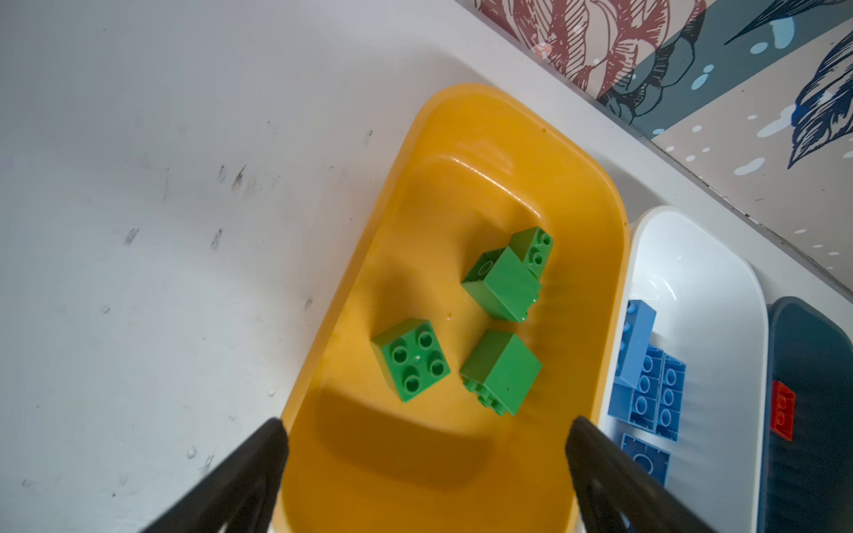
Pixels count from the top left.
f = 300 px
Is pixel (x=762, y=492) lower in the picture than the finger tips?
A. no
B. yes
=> B. yes
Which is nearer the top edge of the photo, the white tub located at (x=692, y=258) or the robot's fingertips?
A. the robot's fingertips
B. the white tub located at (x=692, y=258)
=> B. the white tub located at (x=692, y=258)
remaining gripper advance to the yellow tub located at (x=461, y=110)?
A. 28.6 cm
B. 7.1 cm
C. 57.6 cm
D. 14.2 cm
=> D. 14.2 cm
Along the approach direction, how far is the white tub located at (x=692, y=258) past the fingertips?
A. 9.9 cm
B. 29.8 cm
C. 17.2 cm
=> C. 17.2 cm
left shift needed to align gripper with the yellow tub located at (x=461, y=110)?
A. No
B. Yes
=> A. No
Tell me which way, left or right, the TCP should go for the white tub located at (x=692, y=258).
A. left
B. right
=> B. right
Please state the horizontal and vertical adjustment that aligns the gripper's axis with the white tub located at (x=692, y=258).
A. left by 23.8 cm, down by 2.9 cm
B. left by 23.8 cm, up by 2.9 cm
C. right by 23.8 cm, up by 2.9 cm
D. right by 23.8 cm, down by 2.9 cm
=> D. right by 23.8 cm, down by 2.9 cm
